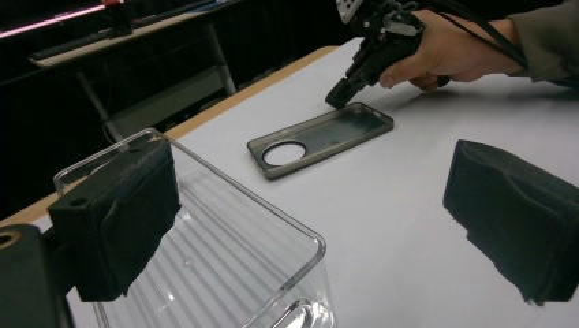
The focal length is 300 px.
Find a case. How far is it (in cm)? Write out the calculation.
Location: (321, 137)
Opposite edges: (255, 162), (386, 115)
Size in the image = sqrt((386 - 255)**2 + (162 - 115)**2) = 139 px
Actual size ~ 17.0 cm
Distance from the camera = focal length * actual size / size in the image = 300 * 17.0 / 139 = 36.7 cm
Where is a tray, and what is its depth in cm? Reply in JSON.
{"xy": [226, 260], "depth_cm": 24.2}
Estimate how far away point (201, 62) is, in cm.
219.1
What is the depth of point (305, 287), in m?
0.14
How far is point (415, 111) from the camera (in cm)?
37.0
